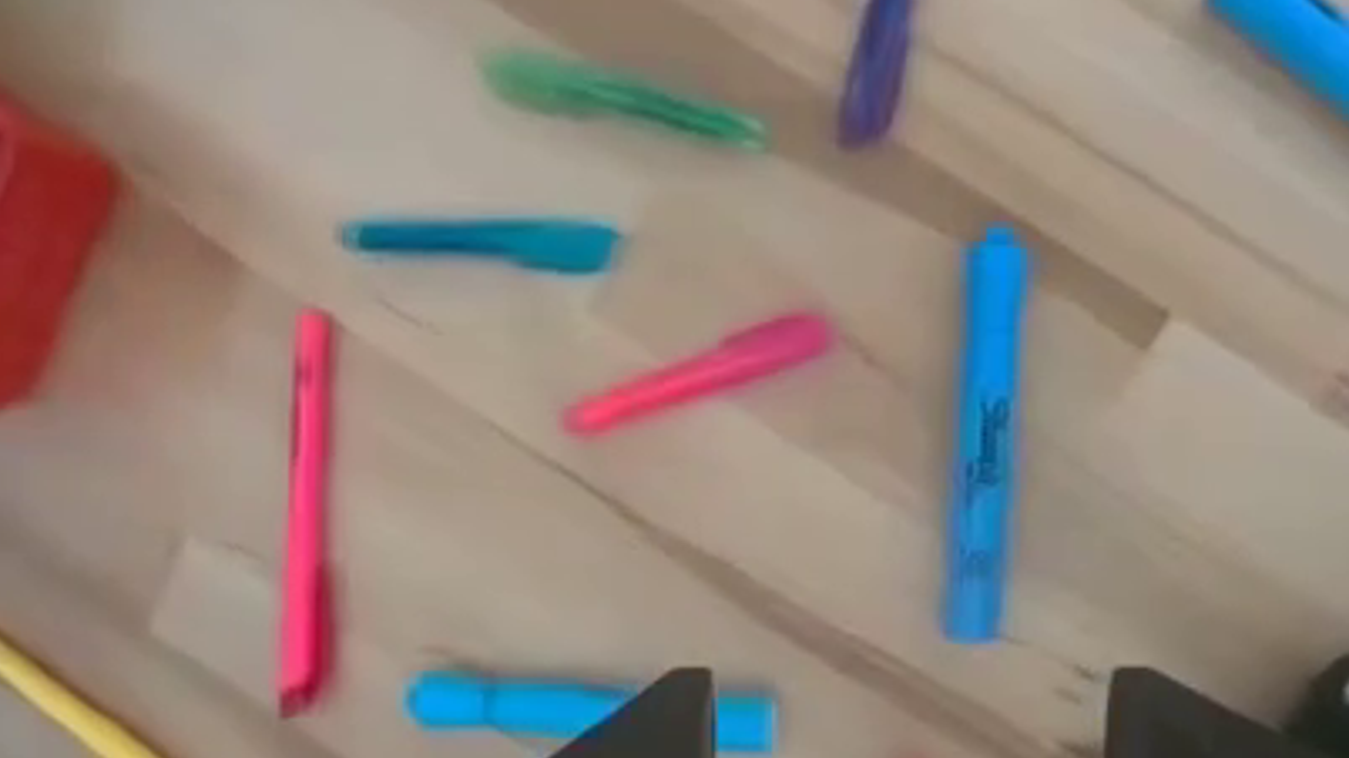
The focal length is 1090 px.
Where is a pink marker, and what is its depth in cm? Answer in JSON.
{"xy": [699, 373], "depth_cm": 33.3}
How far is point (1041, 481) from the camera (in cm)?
33.2
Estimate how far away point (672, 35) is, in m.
0.321
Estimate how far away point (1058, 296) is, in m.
0.322
